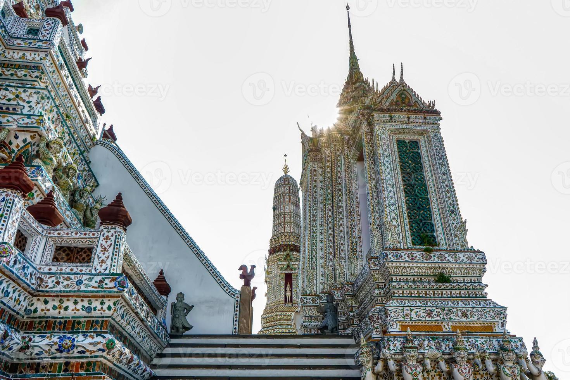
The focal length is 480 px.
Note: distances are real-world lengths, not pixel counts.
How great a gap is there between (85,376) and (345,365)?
2809 millimetres

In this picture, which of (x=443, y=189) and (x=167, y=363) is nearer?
(x=167, y=363)

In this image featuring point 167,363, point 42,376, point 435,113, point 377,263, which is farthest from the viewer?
point 435,113

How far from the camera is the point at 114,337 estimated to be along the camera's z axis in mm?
3512

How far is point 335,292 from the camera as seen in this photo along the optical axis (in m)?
8.09

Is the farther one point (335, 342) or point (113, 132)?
point (113, 132)

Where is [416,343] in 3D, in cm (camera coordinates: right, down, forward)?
(134, 156, 490)

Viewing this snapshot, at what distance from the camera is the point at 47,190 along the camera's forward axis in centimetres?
521

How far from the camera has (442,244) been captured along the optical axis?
6.25 metres

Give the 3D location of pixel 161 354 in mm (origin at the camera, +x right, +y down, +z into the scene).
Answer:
(-1320, 1753, 5129)

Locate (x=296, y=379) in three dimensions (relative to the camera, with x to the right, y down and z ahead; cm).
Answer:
(11, 187, 474)

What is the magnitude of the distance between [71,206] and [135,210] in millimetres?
1057

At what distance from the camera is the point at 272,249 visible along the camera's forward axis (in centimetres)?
2366

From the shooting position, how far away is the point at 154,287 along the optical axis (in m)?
5.54

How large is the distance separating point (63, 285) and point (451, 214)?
489 cm

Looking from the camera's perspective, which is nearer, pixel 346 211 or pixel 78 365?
pixel 78 365

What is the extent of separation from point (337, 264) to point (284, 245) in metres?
14.1

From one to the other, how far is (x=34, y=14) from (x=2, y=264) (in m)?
5.32

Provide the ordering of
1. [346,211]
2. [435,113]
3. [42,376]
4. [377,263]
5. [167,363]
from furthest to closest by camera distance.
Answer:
1. [346,211]
2. [435,113]
3. [377,263]
4. [167,363]
5. [42,376]

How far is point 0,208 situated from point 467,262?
5064 mm

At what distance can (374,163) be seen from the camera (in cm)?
706

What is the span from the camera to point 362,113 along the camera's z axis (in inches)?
295

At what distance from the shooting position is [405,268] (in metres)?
5.89
